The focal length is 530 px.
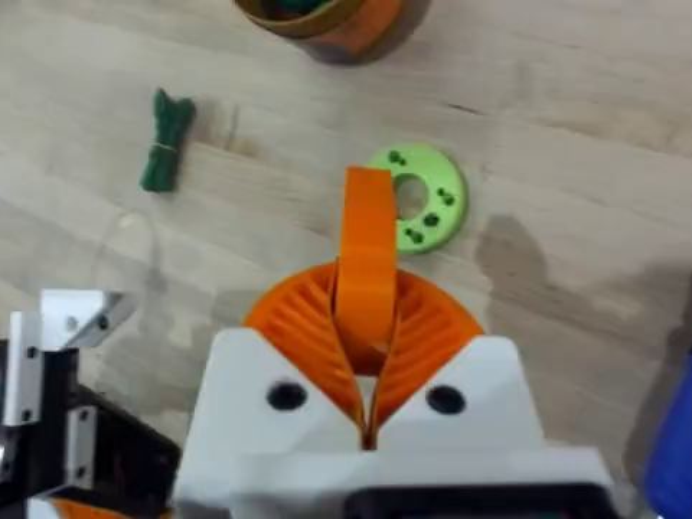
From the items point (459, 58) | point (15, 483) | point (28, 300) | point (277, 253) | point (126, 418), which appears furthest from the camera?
point (28, 300)

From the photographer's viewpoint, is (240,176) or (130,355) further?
(130,355)

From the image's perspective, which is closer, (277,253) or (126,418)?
(277,253)

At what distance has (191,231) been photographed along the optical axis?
0.526 m

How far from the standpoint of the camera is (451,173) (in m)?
0.406

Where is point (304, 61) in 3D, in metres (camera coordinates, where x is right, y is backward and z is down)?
(-0.038, -0.483, -0.183)

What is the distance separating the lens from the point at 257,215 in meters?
0.495

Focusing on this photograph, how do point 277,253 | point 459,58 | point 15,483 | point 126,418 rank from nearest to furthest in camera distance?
1. point 15,483
2. point 459,58
3. point 277,253
4. point 126,418

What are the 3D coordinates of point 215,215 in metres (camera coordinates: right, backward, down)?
(-0.127, -0.514, -0.043)

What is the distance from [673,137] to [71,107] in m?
0.596

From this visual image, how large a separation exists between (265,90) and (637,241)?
343 mm

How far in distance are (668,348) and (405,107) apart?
0.268 metres

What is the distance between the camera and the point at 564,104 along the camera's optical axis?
394 millimetres

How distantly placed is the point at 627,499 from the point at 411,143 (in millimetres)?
300

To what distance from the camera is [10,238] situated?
62.9 centimetres

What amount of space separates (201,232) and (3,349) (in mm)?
212

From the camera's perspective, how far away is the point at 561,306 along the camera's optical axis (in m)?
0.388

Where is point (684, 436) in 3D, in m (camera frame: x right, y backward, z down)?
(0.207, -0.321, 0.108)

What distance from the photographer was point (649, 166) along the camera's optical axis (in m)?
0.370

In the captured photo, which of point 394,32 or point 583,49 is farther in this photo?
point 394,32

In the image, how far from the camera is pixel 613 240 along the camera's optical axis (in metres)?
0.377

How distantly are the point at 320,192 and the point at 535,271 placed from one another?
0.194 m

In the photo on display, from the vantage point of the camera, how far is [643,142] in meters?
0.372
